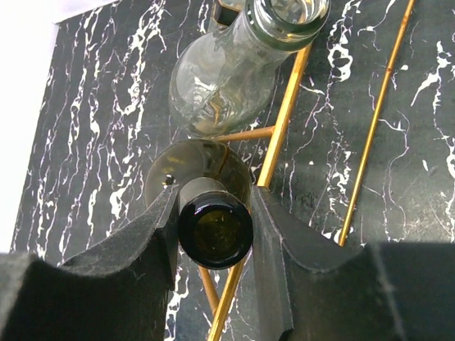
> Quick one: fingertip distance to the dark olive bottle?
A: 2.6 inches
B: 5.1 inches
A
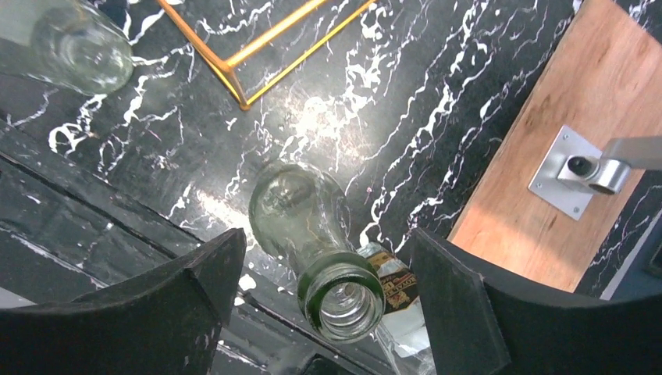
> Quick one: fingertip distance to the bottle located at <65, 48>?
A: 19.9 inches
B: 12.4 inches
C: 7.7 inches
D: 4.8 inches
B
